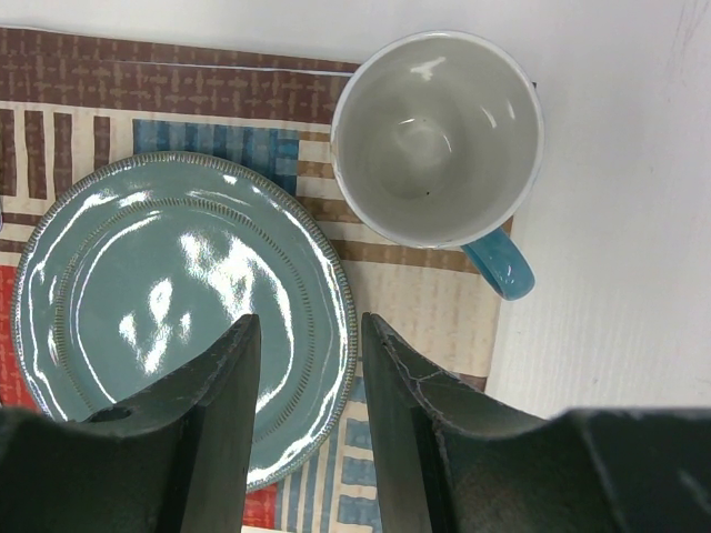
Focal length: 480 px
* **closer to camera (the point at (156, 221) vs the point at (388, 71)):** The point at (388, 71)
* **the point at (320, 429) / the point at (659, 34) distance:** 298 mm
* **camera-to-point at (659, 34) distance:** 281 mm
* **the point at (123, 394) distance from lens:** 303 mm
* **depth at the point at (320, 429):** 295 mm
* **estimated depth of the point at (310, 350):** 294 mm
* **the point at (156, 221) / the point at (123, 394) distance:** 117 mm
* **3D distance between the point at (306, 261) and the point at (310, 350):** 56 mm
